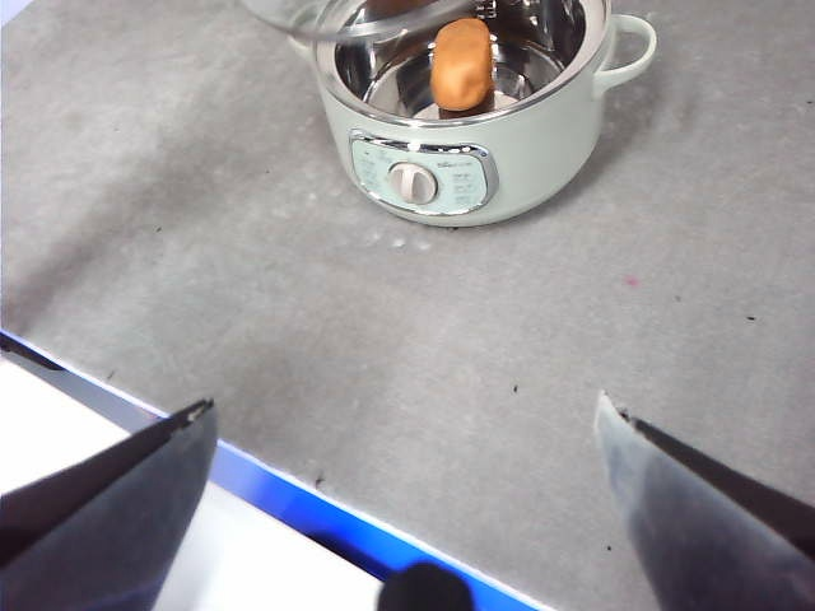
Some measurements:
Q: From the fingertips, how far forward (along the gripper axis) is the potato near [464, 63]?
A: 40.7 centimeters.
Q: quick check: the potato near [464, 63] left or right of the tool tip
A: Right.
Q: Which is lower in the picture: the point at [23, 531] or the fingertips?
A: The point at [23, 531].
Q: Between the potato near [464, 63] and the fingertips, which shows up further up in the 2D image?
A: The potato near [464, 63].
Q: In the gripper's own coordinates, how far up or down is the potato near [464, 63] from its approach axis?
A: Up by 8.6 centimeters.
